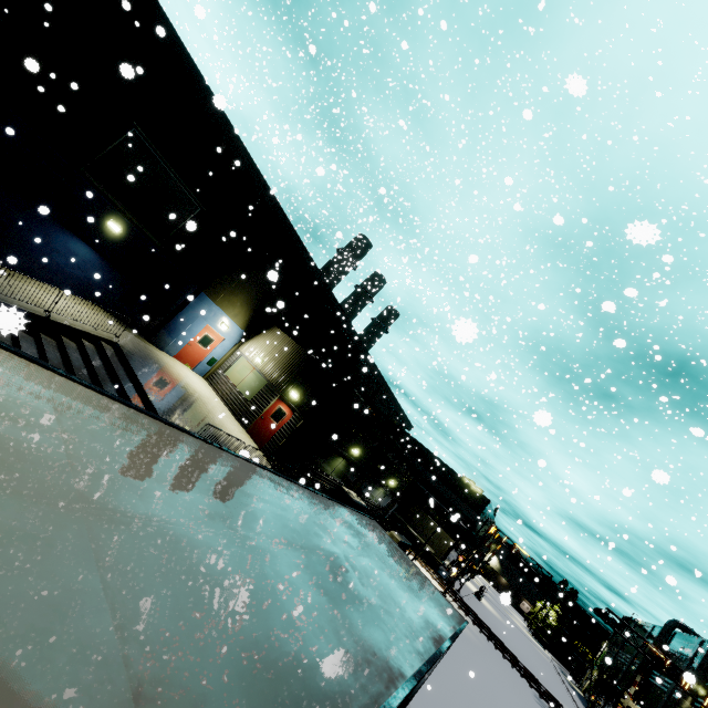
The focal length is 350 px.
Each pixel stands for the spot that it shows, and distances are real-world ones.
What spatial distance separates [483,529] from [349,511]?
62879mm

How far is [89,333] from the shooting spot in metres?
12.5

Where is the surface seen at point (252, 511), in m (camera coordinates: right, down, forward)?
(-0.90, 1.41, 3.16)

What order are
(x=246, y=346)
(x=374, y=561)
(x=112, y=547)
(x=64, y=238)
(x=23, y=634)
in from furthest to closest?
1. (x=246, y=346)
2. (x=64, y=238)
3. (x=374, y=561)
4. (x=112, y=547)
5. (x=23, y=634)

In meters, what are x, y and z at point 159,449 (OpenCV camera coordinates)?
(-1.50, 0.74, 2.74)

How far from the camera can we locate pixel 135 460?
92.0 inches

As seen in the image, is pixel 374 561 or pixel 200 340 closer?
pixel 374 561

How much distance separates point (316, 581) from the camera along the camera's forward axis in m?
3.01

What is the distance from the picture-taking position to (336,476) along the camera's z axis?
20.1 m

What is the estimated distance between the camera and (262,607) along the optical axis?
2.10 meters

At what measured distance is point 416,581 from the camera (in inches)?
249

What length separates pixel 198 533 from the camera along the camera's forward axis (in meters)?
2.21

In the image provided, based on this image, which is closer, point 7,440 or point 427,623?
point 7,440

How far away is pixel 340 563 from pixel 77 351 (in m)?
12.5

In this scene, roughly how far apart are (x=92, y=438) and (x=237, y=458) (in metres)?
2.06

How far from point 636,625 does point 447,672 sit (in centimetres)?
6425

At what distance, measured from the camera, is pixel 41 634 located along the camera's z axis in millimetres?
1093

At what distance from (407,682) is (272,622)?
146 cm

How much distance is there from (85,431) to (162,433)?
0.89m

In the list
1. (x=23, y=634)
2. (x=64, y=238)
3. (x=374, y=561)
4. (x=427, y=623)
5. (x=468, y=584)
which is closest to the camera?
(x=23, y=634)

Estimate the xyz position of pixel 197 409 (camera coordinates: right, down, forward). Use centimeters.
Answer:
(-626, 223, 1416)

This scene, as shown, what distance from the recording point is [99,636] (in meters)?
1.22
